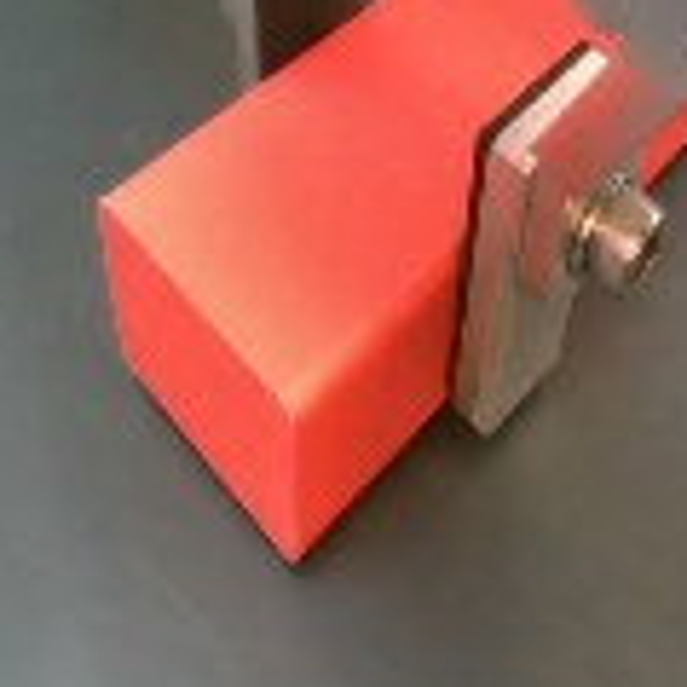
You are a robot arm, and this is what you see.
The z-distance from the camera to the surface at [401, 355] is 12.0 cm.
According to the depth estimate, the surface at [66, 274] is 15.9 cm from the camera.
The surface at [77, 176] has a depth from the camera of 17.2 cm.
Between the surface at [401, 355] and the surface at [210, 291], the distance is 2.5 cm.
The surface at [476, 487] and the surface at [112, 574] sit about 5.5 cm from each other.
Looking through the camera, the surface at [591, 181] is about 10.9 cm away.
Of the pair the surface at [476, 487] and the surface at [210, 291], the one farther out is the surface at [476, 487].
